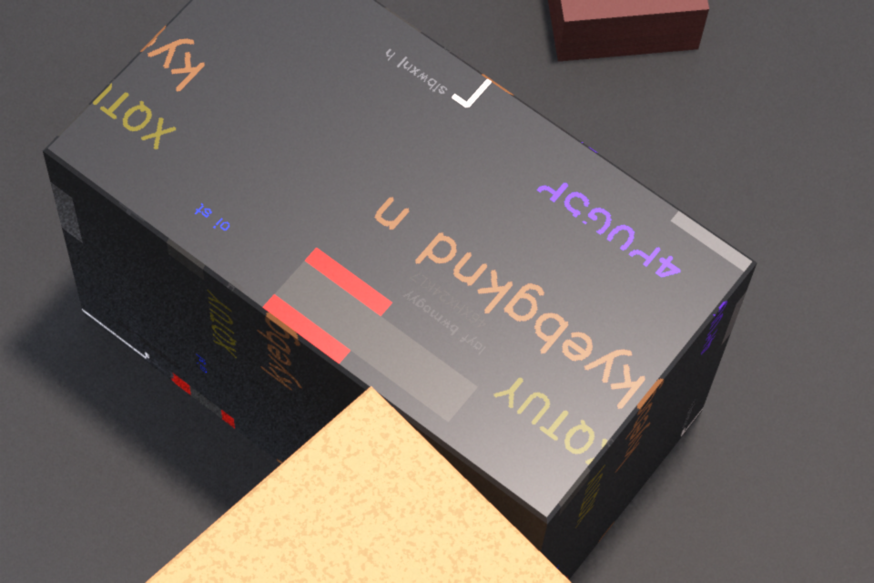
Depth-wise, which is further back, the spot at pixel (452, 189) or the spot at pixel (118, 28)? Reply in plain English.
The spot at pixel (118, 28), I'd say.
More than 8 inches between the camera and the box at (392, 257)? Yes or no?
yes
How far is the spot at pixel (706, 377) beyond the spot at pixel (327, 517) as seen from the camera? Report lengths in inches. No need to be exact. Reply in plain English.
Roughly 3 inches.
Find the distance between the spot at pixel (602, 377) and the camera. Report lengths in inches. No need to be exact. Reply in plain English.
It's roughly 18 inches from the lens.
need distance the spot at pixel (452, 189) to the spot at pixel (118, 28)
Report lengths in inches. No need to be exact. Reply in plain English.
Straight line: 6 inches.
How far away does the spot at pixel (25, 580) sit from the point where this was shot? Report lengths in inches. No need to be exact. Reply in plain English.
It's roughly 20 inches from the lens.
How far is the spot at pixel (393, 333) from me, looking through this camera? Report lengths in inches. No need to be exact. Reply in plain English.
Around 18 inches.
